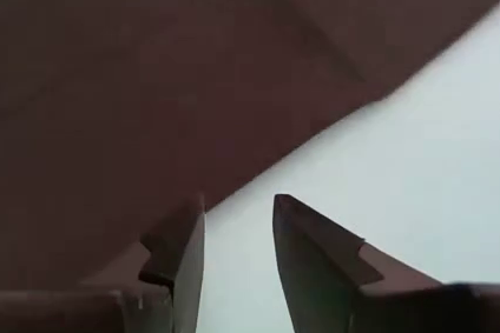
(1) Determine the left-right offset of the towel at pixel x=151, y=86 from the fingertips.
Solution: Left by 4.4 cm
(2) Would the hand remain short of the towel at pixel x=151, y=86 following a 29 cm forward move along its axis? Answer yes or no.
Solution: No
